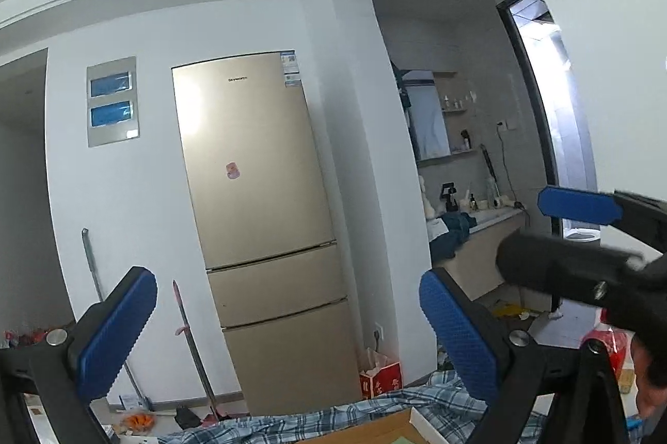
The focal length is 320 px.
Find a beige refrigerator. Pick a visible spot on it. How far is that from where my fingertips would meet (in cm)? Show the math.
Where the fingertips would meet: pixel (288, 260), depth ≈ 13.1 cm
Beige refrigerator: pixel (255, 180), depth ≈ 119.8 cm
Forward = object depth − fingertip depth = 119.8 − 13.1 = 106.7 cm
Right of the fingertips ≈ -12.6 cm
Down from the fingertips ≈ -2.6 cm
Total distance = √(forward² + right² + down²) = √(106.7² + (-12.6)² + (-2.6)²) = 107.5 cm
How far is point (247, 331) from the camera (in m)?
1.135
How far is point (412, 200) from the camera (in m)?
1.409
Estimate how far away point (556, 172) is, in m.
1.508
